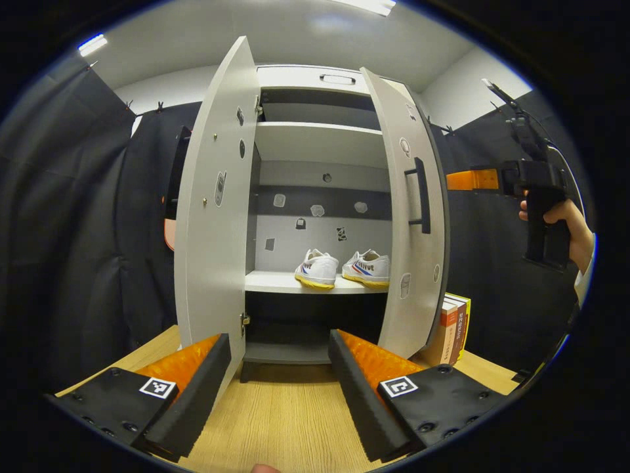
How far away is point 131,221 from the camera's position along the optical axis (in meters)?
0.712

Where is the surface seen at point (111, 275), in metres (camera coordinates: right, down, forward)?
(-0.900, 0.201, 0.600)

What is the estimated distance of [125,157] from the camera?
662mm

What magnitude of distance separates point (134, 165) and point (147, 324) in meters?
0.948

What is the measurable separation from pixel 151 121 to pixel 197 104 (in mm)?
293

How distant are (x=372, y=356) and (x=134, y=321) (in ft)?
3.792

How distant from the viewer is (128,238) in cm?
69.6

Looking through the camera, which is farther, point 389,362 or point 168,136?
point 168,136

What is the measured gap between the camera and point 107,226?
0.592 metres

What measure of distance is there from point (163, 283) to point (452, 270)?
54.27 inches

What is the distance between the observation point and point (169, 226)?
80.3 centimetres

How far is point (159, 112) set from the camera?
765mm

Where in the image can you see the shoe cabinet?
(318, 79)

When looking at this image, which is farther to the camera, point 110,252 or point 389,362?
point 110,252

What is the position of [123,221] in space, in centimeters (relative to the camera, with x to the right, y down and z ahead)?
(-87.6, -8.7, 67.1)

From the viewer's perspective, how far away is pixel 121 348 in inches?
21.45

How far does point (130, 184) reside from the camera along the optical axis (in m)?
0.698
